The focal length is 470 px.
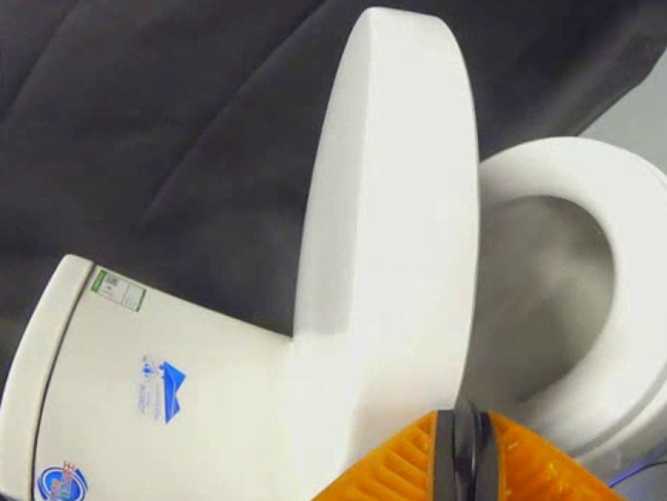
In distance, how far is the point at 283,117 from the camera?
80.4 centimetres

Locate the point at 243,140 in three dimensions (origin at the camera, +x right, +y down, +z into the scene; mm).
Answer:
(-172, -225, 828)

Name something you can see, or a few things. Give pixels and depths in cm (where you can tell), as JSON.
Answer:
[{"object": "tank", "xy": [151, 403], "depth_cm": 41.5}, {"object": "seat", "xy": [642, 266]}, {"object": "black cloth wall", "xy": [221, 53], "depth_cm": 71.3}]

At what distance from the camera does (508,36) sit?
2.357 ft

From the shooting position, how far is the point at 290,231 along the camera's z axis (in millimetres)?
978

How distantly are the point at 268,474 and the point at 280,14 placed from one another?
732 millimetres

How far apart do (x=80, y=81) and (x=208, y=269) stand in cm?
53.6

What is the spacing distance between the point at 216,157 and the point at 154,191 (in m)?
0.159

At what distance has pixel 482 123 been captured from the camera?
2.753ft

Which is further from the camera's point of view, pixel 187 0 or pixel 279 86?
pixel 279 86

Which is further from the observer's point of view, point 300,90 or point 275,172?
point 275,172

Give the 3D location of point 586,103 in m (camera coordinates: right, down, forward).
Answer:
(0.511, -0.356, 0.819)

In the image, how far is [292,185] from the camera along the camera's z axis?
905 millimetres

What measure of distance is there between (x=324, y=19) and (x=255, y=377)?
62.2 cm

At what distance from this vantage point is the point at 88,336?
0.430m

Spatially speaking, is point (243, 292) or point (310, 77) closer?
point (310, 77)

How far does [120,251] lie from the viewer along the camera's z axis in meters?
0.976

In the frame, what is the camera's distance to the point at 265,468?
41.5 cm
